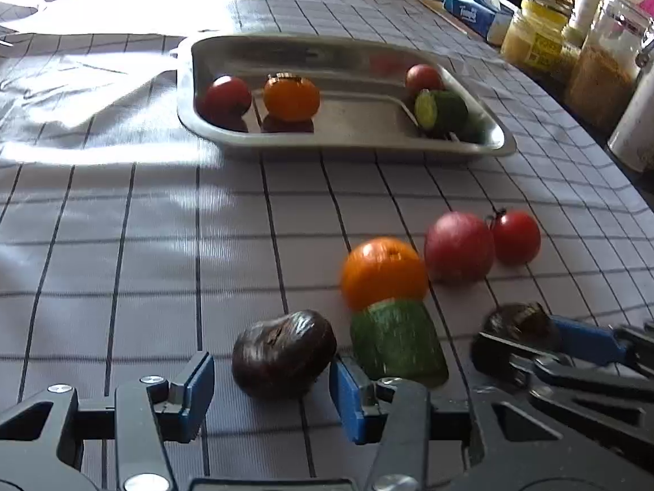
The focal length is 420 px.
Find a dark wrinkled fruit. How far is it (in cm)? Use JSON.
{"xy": [283, 352], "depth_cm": 14.5}
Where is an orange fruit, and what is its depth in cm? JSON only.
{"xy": [292, 97], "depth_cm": 28.5}
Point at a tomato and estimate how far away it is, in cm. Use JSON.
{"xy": [227, 97], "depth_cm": 27.3}
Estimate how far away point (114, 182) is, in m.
0.241
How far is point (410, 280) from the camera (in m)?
0.179
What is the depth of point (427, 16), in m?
0.576
